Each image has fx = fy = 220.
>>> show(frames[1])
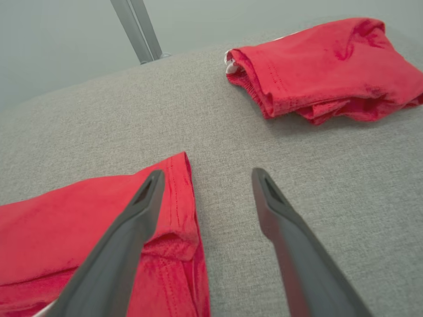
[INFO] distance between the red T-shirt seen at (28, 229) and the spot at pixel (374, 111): 31.0 cm.
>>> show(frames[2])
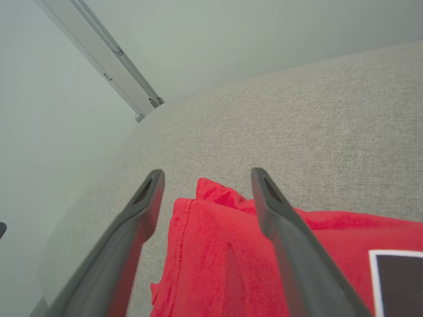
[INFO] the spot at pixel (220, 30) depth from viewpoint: 65.7 cm.
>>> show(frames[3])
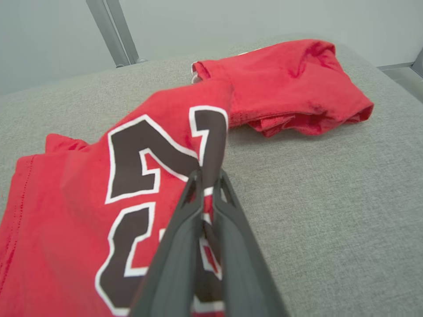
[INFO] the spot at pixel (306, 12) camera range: 60.2 cm.
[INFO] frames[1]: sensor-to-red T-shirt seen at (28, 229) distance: 17.6 cm.
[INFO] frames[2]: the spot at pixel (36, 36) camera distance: 68.5 cm.
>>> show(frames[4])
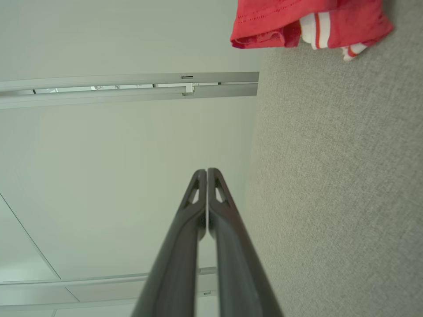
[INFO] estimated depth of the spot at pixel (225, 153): 80.1 cm.
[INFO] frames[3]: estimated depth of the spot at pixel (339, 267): 15.3 cm.
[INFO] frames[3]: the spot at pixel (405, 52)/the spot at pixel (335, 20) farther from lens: The spot at pixel (405, 52).
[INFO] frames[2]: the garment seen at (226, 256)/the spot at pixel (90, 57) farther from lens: The spot at pixel (90, 57).
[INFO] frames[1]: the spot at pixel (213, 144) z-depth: 21.3 cm.
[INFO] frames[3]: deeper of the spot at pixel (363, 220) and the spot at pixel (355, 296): The spot at pixel (363, 220).
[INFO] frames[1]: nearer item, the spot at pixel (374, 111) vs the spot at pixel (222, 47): The spot at pixel (374, 111).
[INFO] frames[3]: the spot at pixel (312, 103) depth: 18.8 cm.
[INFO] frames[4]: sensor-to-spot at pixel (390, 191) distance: 14.1 cm.
